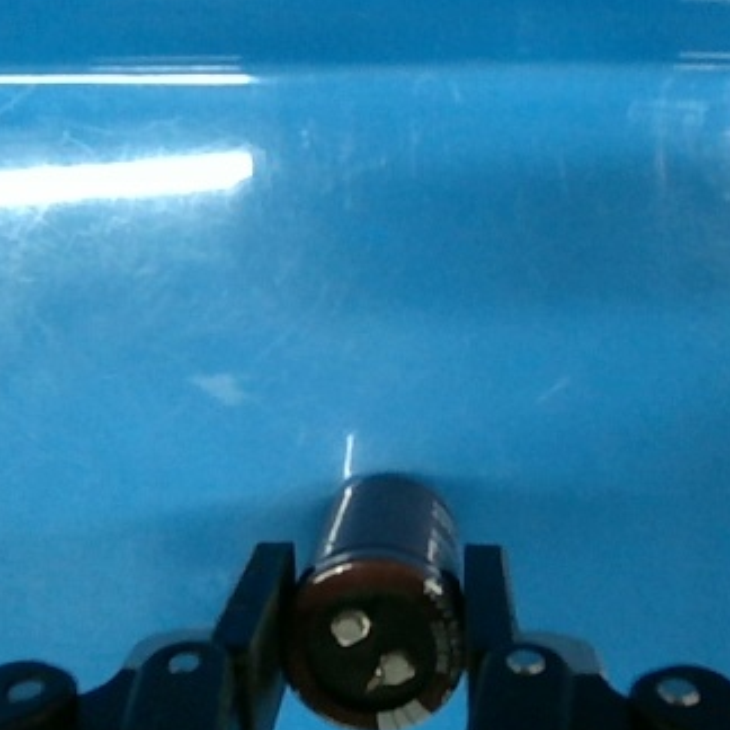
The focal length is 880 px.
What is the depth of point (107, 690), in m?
0.12
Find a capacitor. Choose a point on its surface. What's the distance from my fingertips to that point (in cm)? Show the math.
Where the fingertips would meet: at (375, 628), depth: about 16.4 cm
Capacitor: at (372, 600), depth: about 13.9 cm
Forward = object depth - fingertip depth = 13.9 - 16.4 = -2.5 cm
Right of the fingertips: about 0.1 cm
Down from the fingertips: about -1.4 cm
Distance = sqrt(forward^2 + right^2 + down^2) = sqrt((-2.5)^2 + 0.1^2 + (-1.4)^2) = 2.9 cm
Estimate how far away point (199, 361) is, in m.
0.18
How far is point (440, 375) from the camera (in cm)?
18.5
